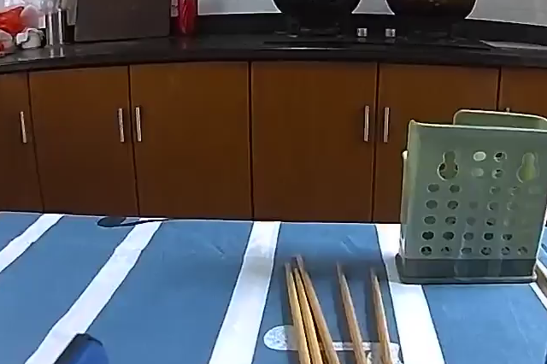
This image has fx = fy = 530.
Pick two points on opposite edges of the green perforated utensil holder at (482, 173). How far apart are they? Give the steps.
Real span ~ 15.6 cm
Edges: (475, 281), (485, 111)
Apparent span = sqrt((485 - 475)**2 + (281 - 111)**2) = 170 px
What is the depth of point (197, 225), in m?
0.56
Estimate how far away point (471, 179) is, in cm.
42.6
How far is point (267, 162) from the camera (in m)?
1.62
